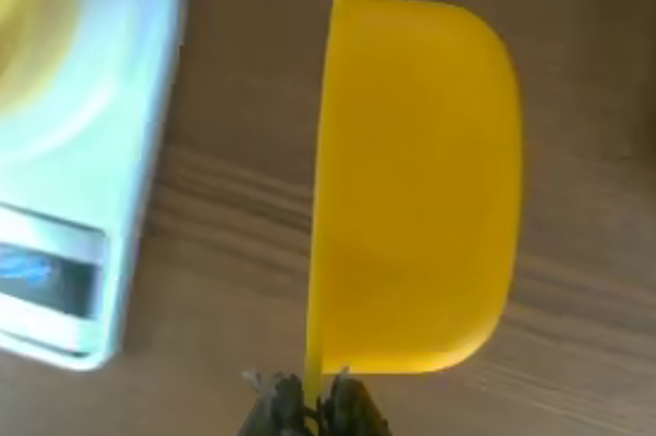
* **the yellow scoop at pixel (415, 219) depth (from camera):** 10.3 cm.
* **the yellow scoop at pixel (415, 219) max extent:** 5.0 cm.
* **breadth of the yellow scoop at pixel (415, 219):** 2.8 cm.
